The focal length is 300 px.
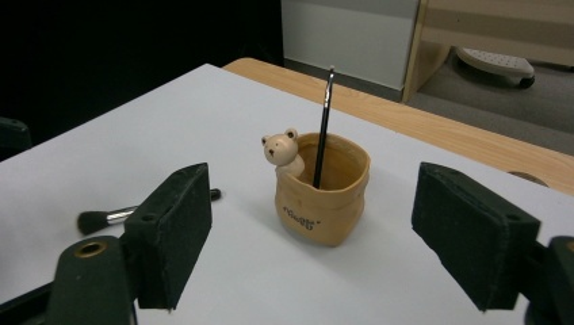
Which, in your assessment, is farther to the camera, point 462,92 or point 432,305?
point 462,92

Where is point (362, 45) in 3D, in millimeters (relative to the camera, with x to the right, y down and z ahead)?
(370, -569, 1427)

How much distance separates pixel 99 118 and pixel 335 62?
1.319 metres

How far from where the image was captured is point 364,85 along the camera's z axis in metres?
1.556

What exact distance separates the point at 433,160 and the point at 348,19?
1254 millimetres

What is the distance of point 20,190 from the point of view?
0.361 m

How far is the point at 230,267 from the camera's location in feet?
0.862

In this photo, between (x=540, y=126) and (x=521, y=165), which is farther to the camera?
(x=540, y=126)

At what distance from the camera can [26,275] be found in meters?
0.274

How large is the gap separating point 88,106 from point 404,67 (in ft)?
4.365

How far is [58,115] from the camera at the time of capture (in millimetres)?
983

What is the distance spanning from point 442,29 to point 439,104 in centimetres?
37.6

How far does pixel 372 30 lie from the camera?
1.354 metres

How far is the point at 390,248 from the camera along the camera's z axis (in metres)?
0.264

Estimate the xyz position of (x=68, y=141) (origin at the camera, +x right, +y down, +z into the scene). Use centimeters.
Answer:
(-32.1, -3.1, 43.1)

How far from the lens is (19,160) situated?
40.5cm
